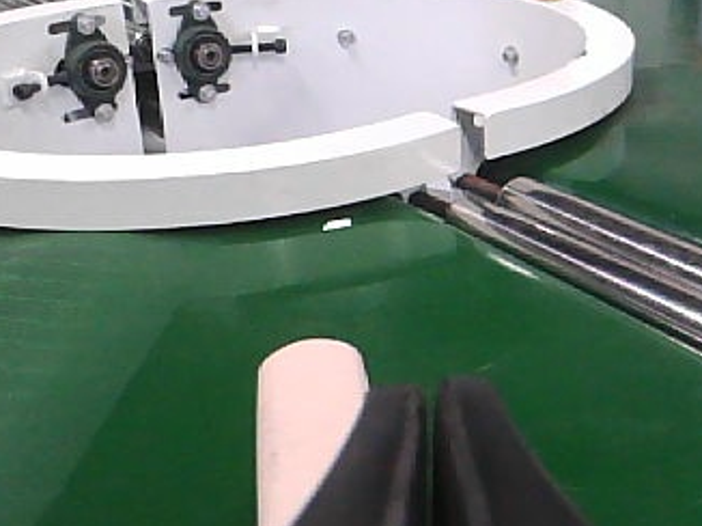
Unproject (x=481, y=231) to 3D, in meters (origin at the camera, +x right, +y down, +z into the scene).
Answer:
(0.077, -0.018, 0.622)

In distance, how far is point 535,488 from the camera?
9.4cm

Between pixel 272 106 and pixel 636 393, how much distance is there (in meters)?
0.78

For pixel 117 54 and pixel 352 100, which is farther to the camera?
pixel 352 100

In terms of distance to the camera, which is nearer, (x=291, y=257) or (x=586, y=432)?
(x=586, y=432)

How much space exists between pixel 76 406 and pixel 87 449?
3.5 cm

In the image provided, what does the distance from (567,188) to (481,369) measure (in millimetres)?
240

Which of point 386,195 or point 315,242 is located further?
point 386,195

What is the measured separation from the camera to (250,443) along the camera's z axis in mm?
442

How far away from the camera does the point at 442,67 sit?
1.11 meters

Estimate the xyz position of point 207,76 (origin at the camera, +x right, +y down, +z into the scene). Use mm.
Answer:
(-151, -199, 1135)

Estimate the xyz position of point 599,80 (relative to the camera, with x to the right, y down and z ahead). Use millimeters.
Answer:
(179, -131, 753)

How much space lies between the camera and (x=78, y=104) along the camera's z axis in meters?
1.07

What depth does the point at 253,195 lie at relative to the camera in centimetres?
62.6

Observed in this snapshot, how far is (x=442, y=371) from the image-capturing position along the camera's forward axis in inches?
19.01

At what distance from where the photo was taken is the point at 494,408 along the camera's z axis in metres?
0.11

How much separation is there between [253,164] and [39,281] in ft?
0.44

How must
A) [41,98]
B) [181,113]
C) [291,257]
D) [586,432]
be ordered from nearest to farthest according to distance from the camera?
[586,432] < [291,257] < [41,98] < [181,113]

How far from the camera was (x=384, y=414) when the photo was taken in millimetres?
116

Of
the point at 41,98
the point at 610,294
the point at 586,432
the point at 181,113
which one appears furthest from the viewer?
the point at 181,113

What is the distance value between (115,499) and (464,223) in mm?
292

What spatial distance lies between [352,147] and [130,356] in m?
0.20

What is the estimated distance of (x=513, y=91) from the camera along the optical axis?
28.81 inches
